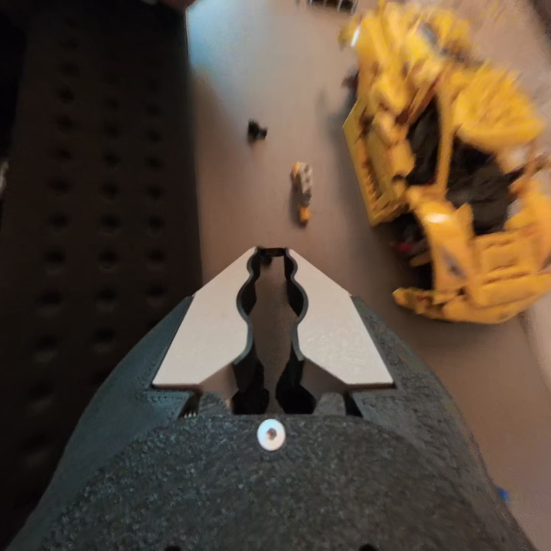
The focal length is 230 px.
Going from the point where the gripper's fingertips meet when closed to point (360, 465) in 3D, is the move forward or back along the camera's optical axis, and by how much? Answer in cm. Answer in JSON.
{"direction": "back", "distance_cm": 10.7}

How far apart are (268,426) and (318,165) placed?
0.202 m

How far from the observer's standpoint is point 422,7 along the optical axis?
0.271 meters

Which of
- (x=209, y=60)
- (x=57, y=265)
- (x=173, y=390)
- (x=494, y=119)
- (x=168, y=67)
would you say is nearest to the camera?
(x=173, y=390)

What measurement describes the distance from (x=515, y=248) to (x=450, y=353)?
0.089 m

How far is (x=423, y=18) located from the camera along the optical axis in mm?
190

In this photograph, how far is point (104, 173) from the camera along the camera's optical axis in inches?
5.54

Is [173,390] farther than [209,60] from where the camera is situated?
No

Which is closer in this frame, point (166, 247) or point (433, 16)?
point (166, 247)

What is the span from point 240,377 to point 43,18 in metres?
0.263

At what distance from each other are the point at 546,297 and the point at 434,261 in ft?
0.537

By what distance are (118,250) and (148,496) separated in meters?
0.126

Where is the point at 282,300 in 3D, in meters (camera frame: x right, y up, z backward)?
(0.005, -0.018, -0.168)

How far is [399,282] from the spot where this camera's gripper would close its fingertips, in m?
0.111

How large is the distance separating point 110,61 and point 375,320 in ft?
0.771

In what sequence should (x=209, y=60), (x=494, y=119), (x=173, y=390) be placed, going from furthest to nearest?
(x=209, y=60) → (x=494, y=119) → (x=173, y=390)

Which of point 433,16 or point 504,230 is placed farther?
point 433,16

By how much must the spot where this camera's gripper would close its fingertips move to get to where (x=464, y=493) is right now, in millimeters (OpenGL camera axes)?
(37, -57, 108)

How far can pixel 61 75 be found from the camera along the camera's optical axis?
14.8cm

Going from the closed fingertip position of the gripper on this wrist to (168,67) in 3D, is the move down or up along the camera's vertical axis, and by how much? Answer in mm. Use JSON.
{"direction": "up", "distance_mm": 141}

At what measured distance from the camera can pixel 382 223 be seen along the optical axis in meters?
0.200

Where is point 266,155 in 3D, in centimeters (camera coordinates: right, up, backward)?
(-0.8, 10.1, -19.4)

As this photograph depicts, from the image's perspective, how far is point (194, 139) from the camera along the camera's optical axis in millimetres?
183

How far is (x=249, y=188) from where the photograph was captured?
0.184 m

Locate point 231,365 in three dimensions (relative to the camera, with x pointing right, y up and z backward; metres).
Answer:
(-0.013, -0.027, -0.068)

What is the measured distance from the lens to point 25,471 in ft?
0.327

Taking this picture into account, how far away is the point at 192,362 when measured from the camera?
2.72 inches
